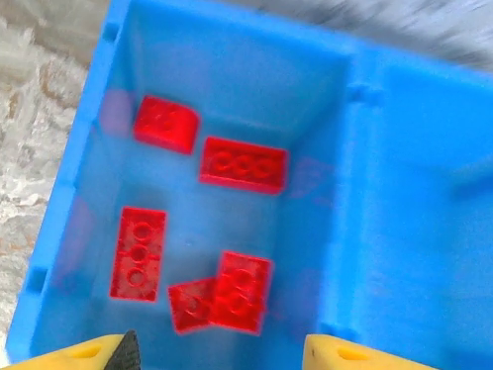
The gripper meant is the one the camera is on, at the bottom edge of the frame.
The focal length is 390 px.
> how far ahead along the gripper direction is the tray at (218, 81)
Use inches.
8.7 inches.
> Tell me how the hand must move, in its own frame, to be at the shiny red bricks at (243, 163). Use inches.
0.8 inches to the right, 0.9 inches down, 8.4 inches forward.
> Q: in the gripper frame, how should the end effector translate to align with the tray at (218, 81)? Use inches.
0.0 inches to the right, 1.4 inches up.
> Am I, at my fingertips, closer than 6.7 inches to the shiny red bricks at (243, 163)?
No.
